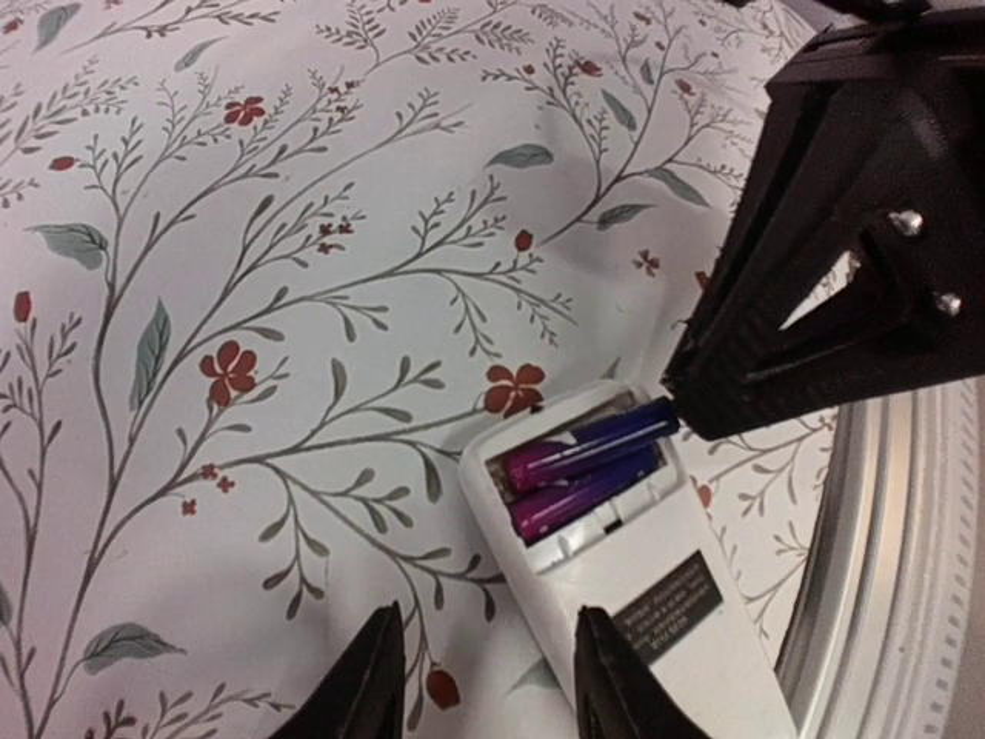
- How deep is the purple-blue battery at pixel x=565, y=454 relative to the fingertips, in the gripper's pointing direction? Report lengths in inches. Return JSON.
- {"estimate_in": 1.4}
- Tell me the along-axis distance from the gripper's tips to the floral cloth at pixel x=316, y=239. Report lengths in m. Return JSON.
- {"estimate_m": 0.075}
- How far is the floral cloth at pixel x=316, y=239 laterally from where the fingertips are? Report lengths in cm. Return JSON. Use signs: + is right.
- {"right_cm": -4.8}
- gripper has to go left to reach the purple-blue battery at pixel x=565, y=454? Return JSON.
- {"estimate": false}
